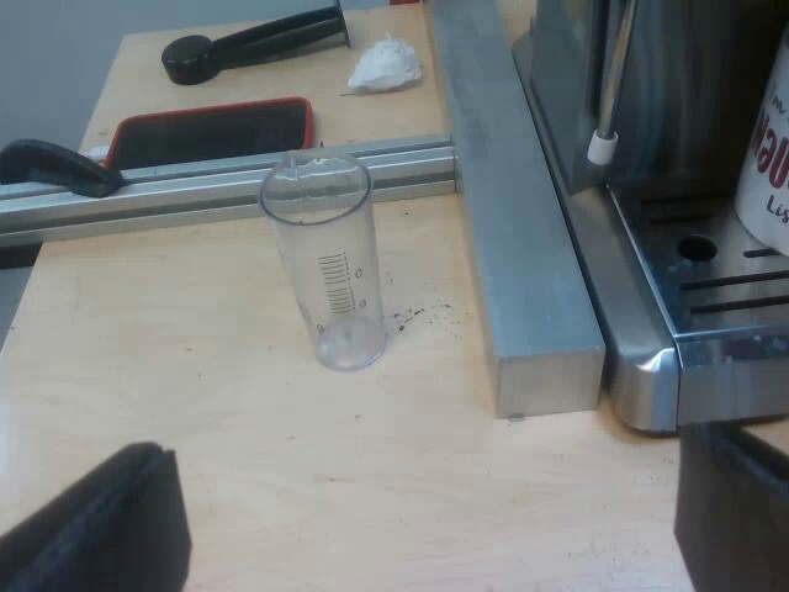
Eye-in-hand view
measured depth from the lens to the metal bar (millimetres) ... 411
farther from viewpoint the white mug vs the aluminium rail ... aluminium rail
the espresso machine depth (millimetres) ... 371
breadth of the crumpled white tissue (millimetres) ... 53
